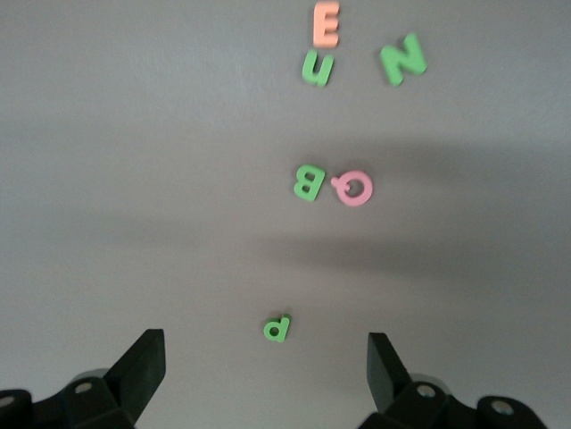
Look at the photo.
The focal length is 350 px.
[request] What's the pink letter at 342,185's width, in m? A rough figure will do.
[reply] 0.03 m
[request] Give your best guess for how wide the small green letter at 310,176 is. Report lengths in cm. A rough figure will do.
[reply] 2 cm
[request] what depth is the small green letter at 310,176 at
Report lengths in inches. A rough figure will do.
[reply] 13 in
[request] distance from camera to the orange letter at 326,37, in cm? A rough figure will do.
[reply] 28 cm
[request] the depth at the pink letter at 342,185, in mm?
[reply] 318 mm
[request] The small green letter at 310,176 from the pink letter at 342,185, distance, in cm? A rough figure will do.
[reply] 3 cm
